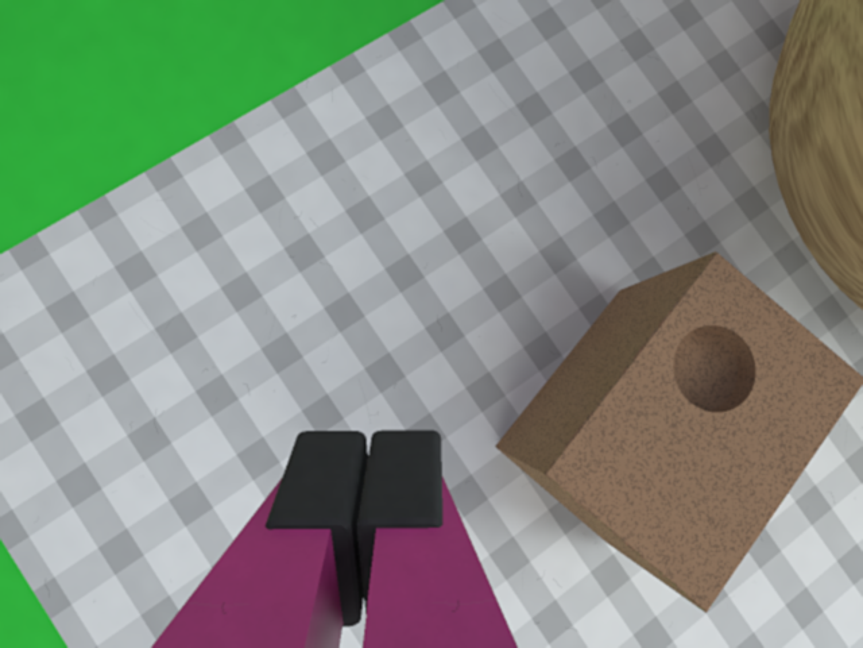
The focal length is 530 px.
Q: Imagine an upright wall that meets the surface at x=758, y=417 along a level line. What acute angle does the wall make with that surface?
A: 90°
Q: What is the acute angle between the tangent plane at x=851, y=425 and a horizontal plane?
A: 0°
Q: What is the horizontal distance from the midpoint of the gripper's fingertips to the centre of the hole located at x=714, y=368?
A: 10 centimetres
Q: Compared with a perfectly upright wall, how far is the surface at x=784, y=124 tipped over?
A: 24°
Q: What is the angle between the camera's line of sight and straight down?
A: 8°
